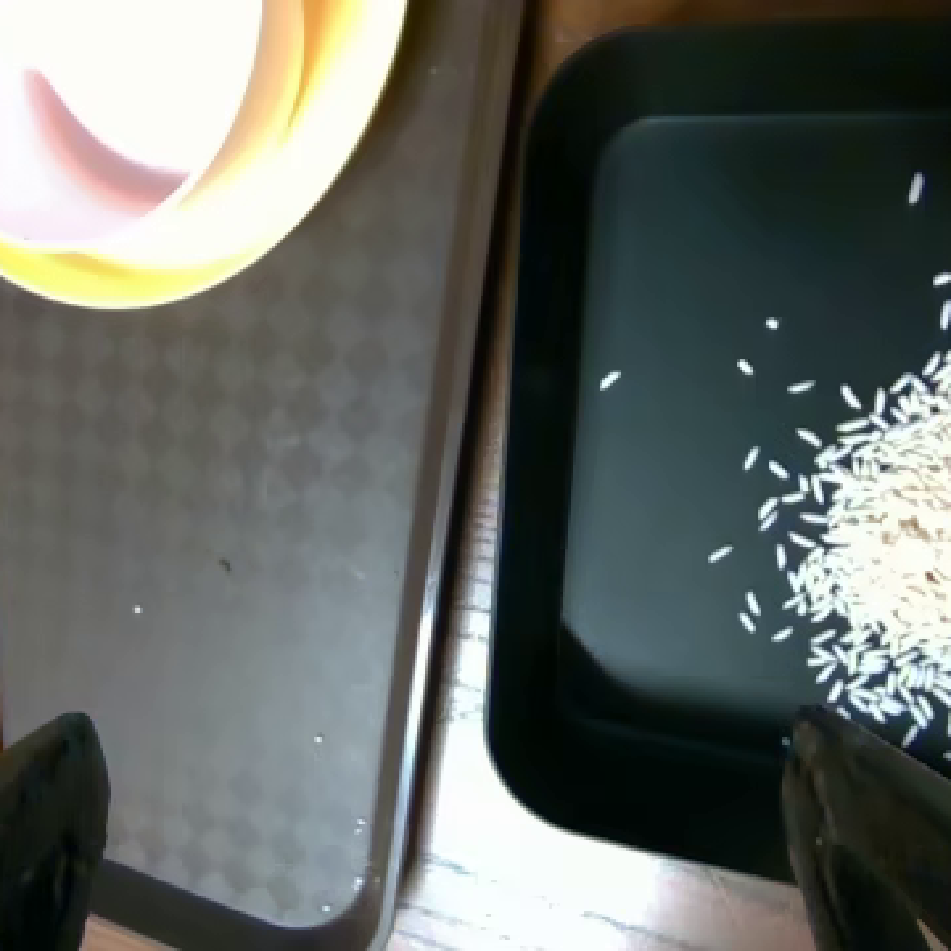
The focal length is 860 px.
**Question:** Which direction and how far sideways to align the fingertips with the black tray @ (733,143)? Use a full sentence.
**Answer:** The sideways correction needed to align the end effector with the black tray @ (733,143) is 7 cm to the right.

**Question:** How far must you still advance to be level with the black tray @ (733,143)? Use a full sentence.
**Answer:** Measured along the approach axis, the fingertips are short of the black tray @ (733,143) by 15 cm.

